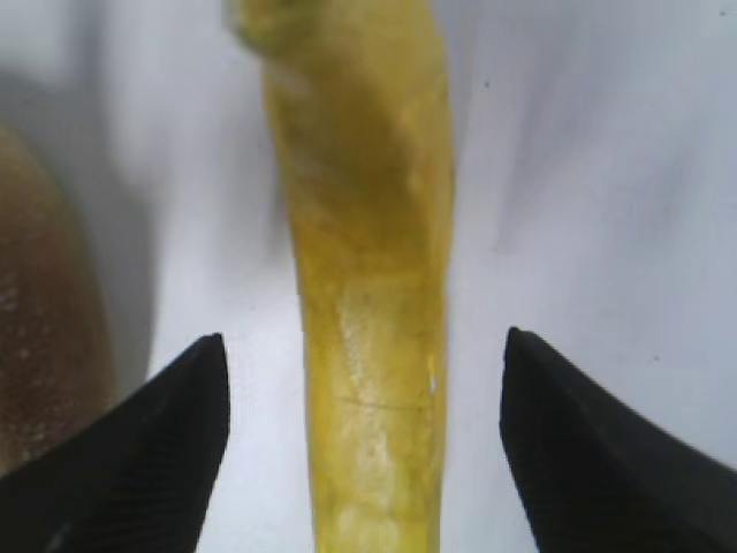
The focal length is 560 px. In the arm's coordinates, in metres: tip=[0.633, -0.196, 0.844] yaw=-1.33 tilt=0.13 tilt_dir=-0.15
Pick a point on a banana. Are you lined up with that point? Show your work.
Banana: pixel (369, 288)
Where the gripper would land: (361, 342)
Gap right in the picture ≈ 0.001 m
Gap up in the picture ≈ 0.014 m
Picture right, in the arm's axes = (cos(yaw), sin(yaw)) = (cos(-1.33), sin(-1.33)) = (0.238, -0.971)
Picture up, in the arm's axes = (-sin(yaw), cos(yaw)) = (0.971, 0.238)
Move = gap right × picture right + gap up × picture up = 0.001 × (0.238, -0.971) + 0.014 × (0.971, 0.238) = (0.014, 0.002) m
New position = tip + move = (0.633, -0.196) + (0.014, 0.002) = (0.647, -0.194) m
Distance to move = √(0.014² + 0.002²) = 0.014 m
Lined up (within 0.02 m)? 0.014 < 0.02, so yes
